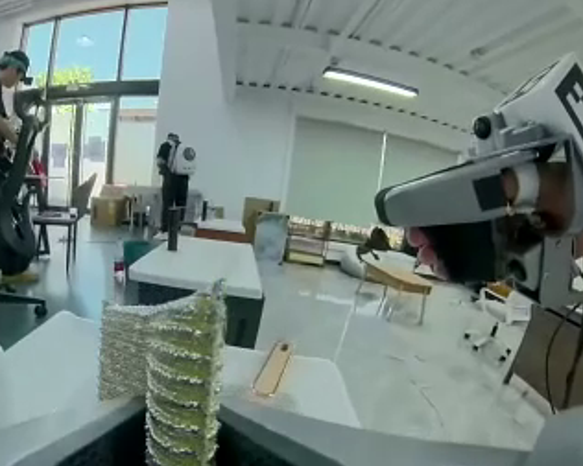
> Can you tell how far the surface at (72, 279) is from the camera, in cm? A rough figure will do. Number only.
159
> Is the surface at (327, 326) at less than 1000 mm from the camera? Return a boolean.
false
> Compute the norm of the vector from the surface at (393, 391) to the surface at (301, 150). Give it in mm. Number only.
3892
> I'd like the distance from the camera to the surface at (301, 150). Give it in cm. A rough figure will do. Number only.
479
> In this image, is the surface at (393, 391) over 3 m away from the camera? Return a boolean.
false
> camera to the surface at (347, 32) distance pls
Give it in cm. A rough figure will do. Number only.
278
